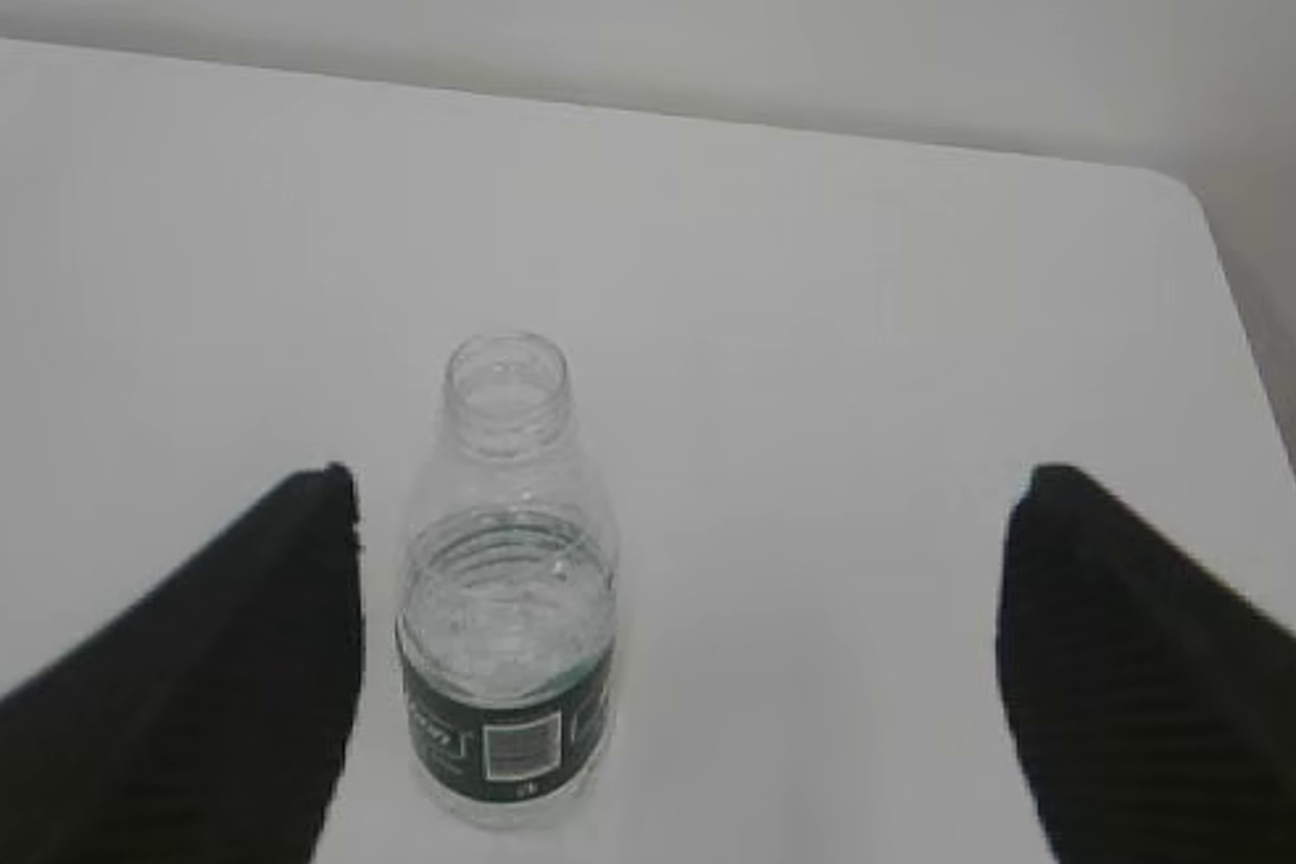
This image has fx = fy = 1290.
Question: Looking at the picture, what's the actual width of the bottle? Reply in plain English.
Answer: It's about 54 millimetres across.

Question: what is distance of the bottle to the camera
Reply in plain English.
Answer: Around 320 millimetres.

